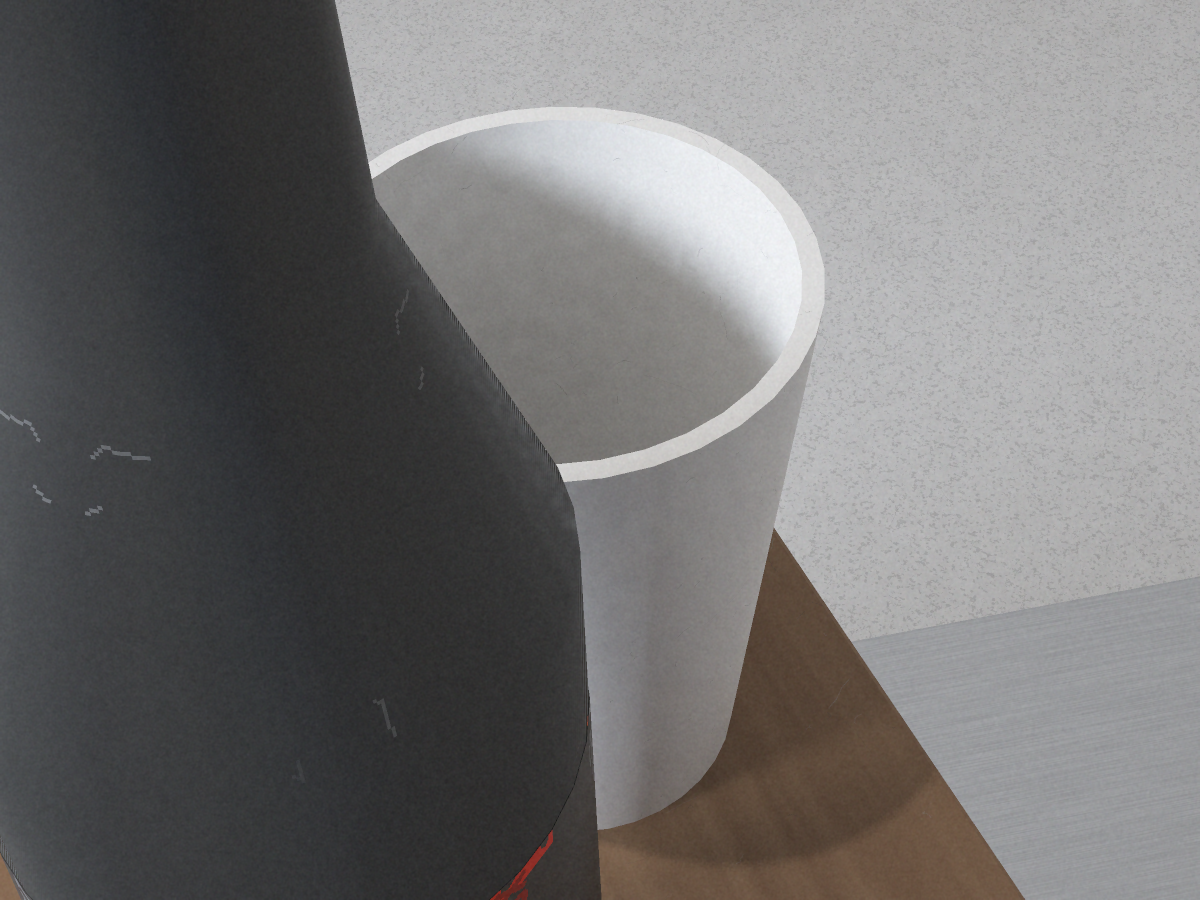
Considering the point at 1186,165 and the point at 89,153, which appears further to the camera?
the point at 1186,165

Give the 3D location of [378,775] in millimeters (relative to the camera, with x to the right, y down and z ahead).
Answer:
(-18, 27, 173)

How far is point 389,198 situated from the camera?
29.8cm

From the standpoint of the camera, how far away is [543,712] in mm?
187

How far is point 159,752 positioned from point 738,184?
150 mm

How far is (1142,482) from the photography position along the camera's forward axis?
141.1cm

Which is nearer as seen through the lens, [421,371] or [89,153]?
[89,153]

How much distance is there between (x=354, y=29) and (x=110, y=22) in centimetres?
168.4

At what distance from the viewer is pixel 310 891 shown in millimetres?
179

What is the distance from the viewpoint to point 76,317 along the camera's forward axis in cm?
14.9

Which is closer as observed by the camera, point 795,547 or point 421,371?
point 421,371

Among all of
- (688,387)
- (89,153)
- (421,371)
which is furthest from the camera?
(688,387)

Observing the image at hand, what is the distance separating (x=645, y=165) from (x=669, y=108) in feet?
4.619

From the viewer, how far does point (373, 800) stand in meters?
0.174

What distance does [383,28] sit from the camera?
5.820 ft

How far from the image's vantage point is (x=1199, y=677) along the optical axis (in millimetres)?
567

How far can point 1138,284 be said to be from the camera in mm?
1539

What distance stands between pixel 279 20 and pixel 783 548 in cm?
24.2

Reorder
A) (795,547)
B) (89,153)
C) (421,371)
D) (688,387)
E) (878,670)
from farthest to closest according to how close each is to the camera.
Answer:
(795,547)
(878,670)
(688,387)
(421,371)
(89,153)

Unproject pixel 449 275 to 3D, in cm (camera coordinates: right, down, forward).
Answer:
(-2.2, -2.6, 31.4)

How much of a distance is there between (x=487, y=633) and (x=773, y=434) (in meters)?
0.102

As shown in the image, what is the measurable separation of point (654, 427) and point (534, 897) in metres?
0.140

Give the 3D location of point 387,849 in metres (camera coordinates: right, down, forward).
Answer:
(-0.018, 0.034, 0.179)
